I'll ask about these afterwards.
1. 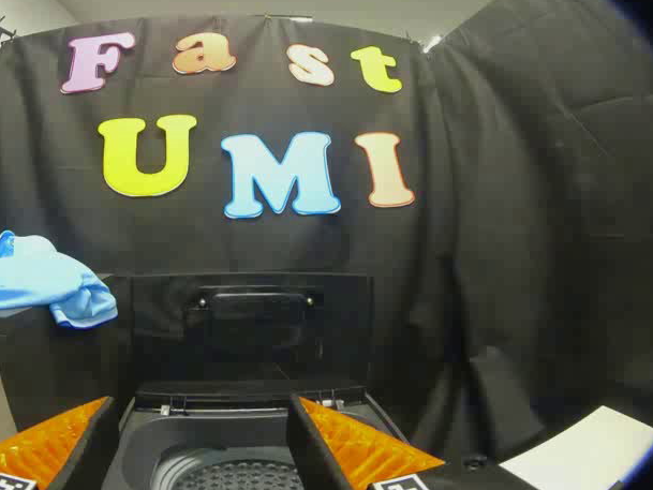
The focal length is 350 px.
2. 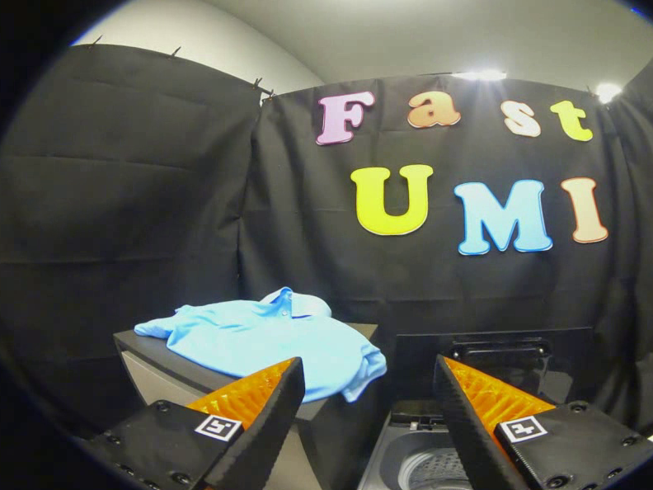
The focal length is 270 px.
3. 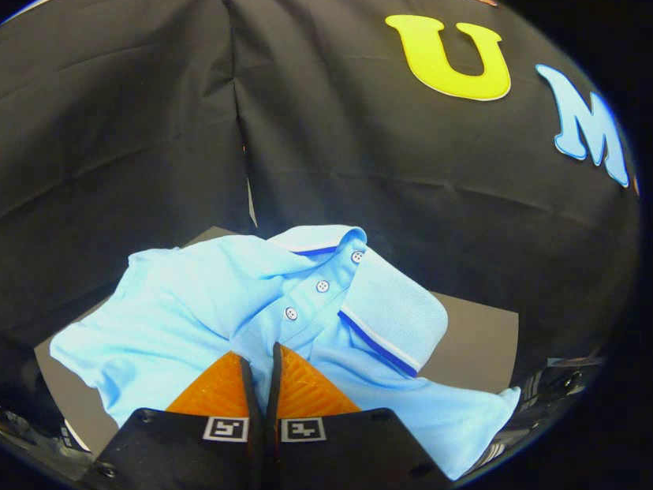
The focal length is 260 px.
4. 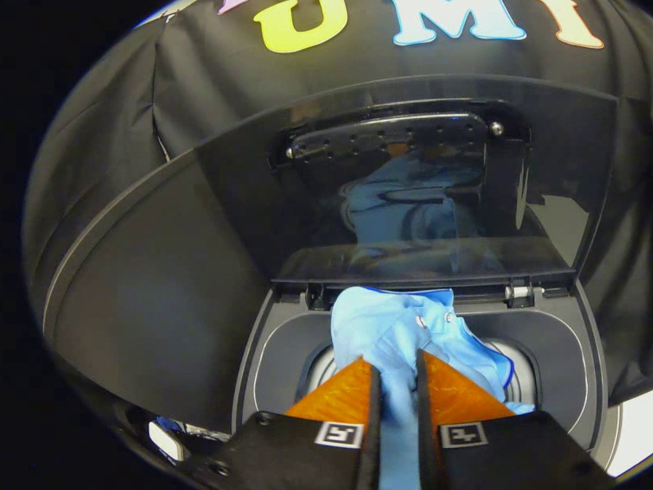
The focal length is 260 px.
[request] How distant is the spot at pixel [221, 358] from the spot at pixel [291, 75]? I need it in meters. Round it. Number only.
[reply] 0.83
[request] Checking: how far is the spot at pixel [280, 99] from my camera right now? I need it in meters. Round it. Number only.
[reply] 0.70
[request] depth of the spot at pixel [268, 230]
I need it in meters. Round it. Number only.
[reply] 0.32
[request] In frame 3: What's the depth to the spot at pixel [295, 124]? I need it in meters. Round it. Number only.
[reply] 0.64
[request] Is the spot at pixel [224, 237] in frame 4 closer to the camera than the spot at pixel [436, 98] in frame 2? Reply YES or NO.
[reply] YES
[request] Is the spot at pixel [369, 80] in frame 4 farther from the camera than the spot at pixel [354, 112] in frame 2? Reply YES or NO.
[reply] NO
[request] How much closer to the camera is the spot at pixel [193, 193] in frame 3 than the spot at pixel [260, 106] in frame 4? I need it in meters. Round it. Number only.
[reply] 0.12
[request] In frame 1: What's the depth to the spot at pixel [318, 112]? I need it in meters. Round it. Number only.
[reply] 1.17
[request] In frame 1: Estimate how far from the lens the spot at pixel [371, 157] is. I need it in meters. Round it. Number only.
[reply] 1.19
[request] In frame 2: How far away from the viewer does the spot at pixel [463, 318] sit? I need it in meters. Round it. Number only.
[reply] 0.84
